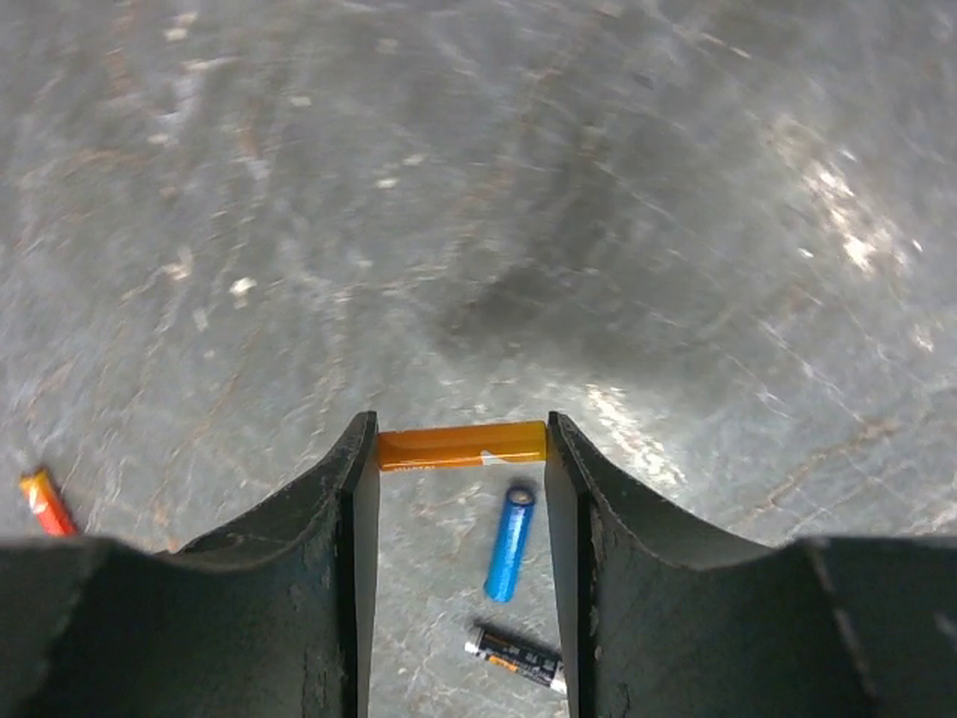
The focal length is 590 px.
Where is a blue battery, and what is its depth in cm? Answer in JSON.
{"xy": [513, 539], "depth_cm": 18.7}
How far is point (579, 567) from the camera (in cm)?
6.8
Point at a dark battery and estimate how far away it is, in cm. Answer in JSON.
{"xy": [524, 658], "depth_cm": 20.7}
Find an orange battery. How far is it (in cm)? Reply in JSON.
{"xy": [453, 448], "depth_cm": 14.5}
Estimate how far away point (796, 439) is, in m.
0.16
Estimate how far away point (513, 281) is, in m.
0.17
